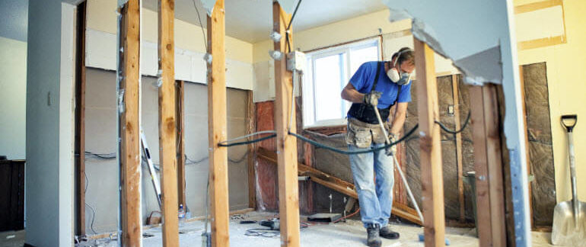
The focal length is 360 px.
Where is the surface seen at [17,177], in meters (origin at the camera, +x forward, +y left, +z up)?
(4.19, 3.18, -0.62)

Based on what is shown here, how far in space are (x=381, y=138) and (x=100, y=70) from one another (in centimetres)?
289

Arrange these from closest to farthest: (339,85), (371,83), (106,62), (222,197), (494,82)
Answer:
(494,82), (222,197), (371,83), (106,62), (339,85)

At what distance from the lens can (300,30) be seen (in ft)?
15.9

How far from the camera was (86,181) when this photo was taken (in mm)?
3555

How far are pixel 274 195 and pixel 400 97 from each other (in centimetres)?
269

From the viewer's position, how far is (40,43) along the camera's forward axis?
3111 mm

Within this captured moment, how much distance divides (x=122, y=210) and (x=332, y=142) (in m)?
2.70

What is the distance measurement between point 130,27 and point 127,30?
1.1 inches

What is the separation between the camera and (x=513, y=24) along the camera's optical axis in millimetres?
1302

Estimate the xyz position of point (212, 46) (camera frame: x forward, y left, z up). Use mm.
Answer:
(1967, 435, 418)

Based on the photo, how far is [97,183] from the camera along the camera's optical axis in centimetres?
364

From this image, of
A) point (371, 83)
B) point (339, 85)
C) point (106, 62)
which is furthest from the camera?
point (339, 85)

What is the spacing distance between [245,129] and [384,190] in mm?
2740

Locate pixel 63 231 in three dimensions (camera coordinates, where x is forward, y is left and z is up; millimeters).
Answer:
(2658, 1679, -788)

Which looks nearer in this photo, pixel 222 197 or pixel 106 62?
pixel 222 197

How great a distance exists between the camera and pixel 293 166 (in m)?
1.74

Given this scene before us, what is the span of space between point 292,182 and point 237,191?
3.44m

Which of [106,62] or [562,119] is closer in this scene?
[562,119]

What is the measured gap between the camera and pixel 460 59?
4.43 feet

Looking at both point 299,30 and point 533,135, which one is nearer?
point 533,135

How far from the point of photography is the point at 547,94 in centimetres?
318

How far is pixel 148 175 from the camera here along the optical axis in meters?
4.04
